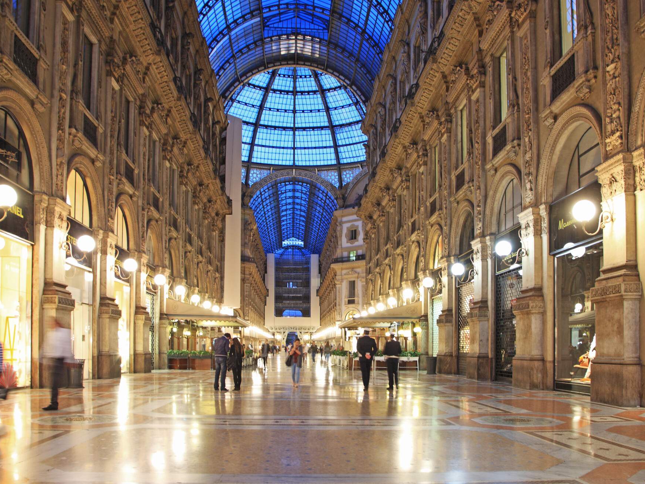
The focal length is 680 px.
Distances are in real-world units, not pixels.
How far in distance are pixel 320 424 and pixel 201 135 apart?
115 feet

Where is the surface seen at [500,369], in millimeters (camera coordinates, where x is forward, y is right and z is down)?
(21817, 5652, 4064)

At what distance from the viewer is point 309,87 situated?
254 feet

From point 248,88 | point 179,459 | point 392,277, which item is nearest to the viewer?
point 179,459

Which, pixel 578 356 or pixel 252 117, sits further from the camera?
pixel 252 117

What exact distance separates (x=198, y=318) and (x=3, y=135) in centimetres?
1707

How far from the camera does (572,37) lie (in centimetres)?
1670

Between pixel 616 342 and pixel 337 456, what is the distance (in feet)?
26.6

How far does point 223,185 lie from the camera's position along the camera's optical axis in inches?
2120

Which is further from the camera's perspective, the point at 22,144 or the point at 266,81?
the point at 266,81

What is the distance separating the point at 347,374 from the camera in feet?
94.1

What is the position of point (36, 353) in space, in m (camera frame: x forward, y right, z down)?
(16.81, -7.06, 2.74)

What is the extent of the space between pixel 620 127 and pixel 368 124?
3849 centimetres

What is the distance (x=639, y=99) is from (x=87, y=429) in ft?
36.9

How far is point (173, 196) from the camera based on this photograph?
35651mm

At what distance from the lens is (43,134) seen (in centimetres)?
1733

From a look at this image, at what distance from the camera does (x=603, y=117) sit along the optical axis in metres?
14.5

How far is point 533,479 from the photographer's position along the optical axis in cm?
597

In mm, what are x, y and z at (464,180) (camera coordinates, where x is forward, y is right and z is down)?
(25940, 5370, -2323)

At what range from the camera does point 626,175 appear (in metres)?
13.2

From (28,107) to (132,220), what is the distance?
1044 centimetres

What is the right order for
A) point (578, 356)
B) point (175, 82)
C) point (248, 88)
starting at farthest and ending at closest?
point (248, 88) → point (175, 82) → point (578, 356)

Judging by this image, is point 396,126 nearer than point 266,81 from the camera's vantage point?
Yes
